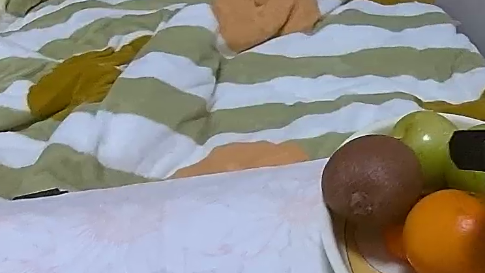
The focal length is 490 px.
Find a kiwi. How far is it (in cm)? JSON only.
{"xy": [375, 176], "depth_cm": 24.5}
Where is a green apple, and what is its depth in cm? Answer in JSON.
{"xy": [426, 132], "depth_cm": 28.8}
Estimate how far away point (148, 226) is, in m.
0.289
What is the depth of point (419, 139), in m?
0.287
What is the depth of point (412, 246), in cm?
22.9
